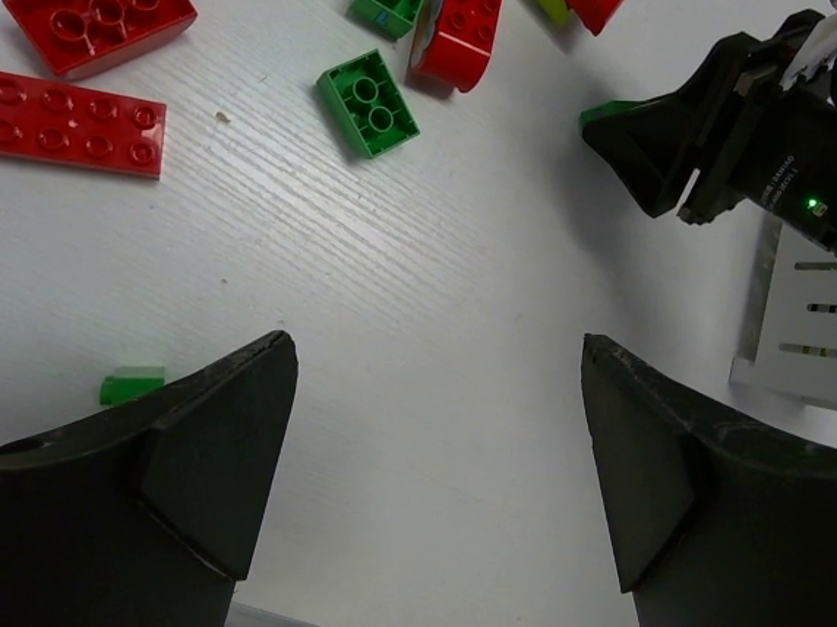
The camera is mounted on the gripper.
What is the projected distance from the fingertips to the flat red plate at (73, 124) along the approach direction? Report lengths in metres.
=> Estimated 0.116 metres.
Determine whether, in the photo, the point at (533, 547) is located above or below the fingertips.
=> In the photo, the point at (533, 547) is below the fingertips.
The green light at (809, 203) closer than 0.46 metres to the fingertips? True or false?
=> True
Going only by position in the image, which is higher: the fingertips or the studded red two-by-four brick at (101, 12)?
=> In the image, the studded red two-by-four brick at (101, 12) appears higher than the fingertips.
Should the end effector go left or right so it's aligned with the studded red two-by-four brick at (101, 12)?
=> Confirmed: left.
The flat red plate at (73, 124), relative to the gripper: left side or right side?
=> Left, no doubt.
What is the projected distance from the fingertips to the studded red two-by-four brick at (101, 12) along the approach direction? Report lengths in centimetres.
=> 15.6 centimetres in the pointing direction.
